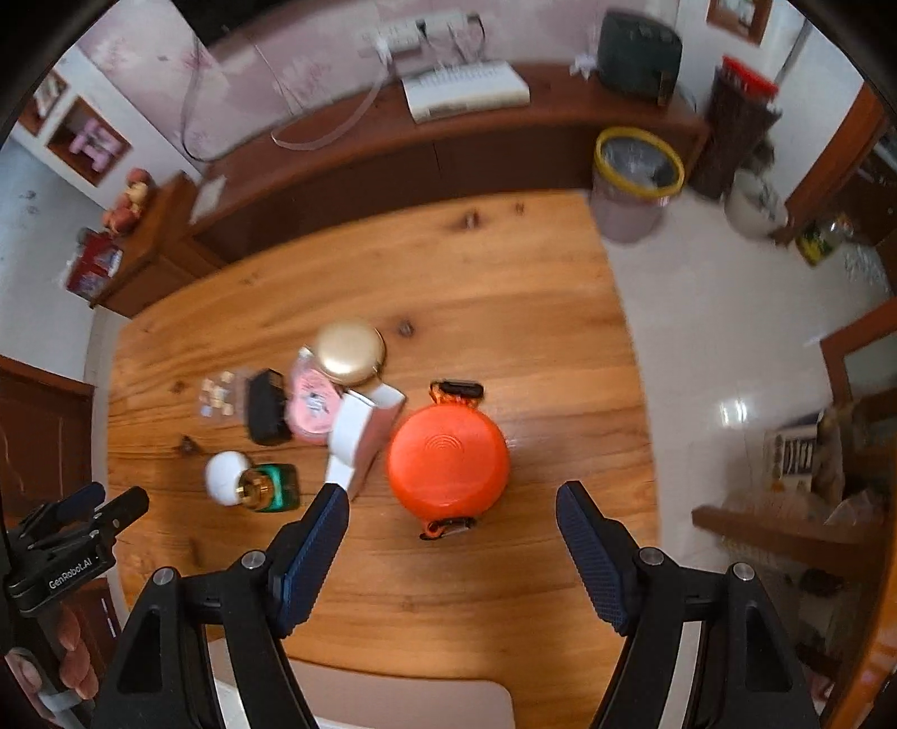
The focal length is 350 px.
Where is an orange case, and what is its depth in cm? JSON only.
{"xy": [448, 457], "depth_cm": 19.5}
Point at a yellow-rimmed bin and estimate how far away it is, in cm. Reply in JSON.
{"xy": [636, 179], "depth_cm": 69.0}
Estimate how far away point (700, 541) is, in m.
0.734
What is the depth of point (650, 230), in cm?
86.1
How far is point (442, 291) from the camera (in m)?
0.264
